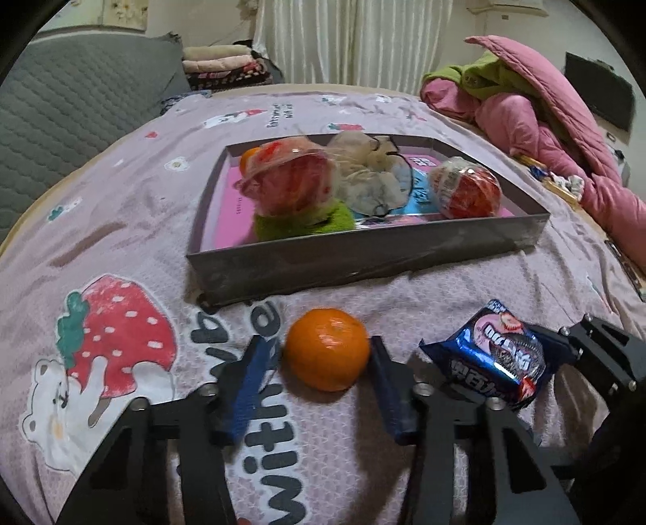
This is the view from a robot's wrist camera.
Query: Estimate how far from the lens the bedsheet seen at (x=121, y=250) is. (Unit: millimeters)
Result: 176 mm, roughly.
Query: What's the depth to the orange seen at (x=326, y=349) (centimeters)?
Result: It's about 9.9 cm away.
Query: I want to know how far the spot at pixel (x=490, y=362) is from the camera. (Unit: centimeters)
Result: 9.0 cm.
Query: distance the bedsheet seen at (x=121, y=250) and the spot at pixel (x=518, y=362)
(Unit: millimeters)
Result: It comes to 299 mm.
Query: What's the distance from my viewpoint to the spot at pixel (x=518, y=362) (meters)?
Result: Close to 0.087 m.
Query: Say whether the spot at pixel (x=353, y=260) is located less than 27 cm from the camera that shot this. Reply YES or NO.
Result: YES
